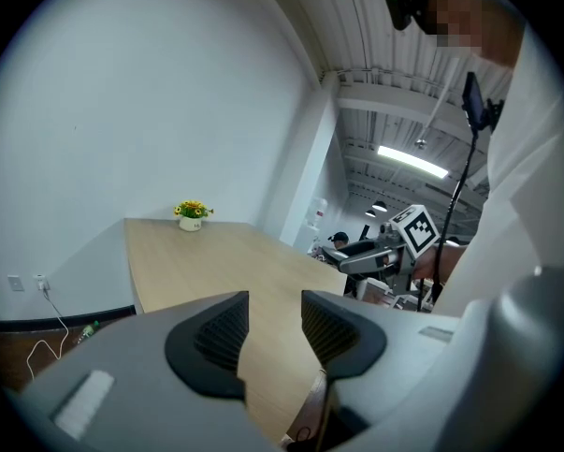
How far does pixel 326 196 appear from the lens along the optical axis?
140.44 inches

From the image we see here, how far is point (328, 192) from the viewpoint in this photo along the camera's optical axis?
360.9cm

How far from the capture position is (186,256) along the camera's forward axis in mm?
502

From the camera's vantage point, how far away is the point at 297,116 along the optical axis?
1399 millimetres

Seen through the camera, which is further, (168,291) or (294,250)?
(294,250)

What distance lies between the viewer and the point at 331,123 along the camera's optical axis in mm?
1673

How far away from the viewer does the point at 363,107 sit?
1413mm

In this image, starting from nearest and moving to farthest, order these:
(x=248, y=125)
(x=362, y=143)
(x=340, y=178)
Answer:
(x=248, y=125) → (x=362, y=143) → (x=340, y=178)

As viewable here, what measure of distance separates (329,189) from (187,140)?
347.0cm

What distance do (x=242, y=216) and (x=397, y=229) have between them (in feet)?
4.184

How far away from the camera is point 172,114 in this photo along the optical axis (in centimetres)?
51.4

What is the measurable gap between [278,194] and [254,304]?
1374 mm

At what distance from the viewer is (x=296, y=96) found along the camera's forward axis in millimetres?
1235

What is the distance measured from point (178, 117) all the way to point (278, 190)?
121.6cm

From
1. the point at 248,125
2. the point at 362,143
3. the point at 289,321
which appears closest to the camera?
the point at 289,321

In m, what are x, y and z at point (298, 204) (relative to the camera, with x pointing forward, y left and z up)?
(1.738, -0.210, 0.268)

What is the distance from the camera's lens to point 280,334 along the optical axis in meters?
0.328

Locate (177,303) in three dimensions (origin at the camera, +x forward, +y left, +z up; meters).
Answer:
(0.293, 0.276, -0.206)

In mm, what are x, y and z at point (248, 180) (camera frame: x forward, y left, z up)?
(1210, 300, 412)

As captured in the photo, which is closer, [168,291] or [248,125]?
[168,291]

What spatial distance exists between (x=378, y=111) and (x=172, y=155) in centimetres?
229.7

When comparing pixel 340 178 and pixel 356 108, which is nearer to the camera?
pixel 356 108

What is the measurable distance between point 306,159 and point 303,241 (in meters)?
1.417
